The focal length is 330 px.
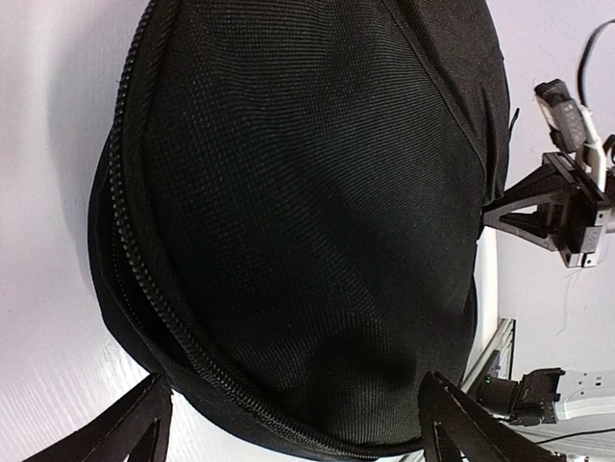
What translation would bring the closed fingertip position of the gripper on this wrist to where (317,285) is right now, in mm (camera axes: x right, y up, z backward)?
(5, 34, -4)

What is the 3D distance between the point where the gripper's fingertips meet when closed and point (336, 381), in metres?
0.013

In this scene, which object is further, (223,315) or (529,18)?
(529,18)

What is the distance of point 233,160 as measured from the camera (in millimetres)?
79

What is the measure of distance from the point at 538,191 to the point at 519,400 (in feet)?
1.170

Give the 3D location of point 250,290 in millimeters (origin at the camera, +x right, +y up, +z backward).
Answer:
(-13, -17, -85)

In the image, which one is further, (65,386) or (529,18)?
(529,18)

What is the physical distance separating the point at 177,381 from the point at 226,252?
0.055m

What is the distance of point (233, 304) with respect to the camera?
3.25 inches

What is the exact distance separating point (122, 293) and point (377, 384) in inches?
3.61

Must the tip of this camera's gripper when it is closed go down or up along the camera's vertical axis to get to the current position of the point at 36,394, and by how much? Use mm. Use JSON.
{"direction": "down", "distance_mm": 30}

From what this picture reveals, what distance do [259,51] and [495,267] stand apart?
0.597 m

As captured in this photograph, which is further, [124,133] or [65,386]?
[65,386]

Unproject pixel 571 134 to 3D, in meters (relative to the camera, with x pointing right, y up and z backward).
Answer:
(0.206, 0.069, -0.182)

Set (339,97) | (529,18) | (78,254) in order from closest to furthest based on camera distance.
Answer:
(339,97) < (78,254) < (529,18)

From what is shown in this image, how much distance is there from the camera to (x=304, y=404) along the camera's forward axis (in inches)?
3.58

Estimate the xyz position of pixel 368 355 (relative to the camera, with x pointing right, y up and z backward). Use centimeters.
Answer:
(2.5, -4.6, -10.8)

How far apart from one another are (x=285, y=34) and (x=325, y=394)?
0.378 ft

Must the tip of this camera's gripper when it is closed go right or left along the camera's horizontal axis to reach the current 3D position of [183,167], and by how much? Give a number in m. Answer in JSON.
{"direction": "left", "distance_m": 0.028}

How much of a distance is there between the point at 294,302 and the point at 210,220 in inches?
1.35

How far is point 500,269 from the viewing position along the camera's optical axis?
1.832 ft

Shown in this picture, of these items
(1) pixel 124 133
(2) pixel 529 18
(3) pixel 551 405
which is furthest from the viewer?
(2) pixel 529 18

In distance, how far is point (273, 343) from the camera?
0.089 metres

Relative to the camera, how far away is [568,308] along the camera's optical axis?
1.529 feet

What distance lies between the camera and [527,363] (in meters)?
0.547

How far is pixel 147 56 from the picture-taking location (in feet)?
0.207

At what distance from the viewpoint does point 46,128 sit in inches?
4.68
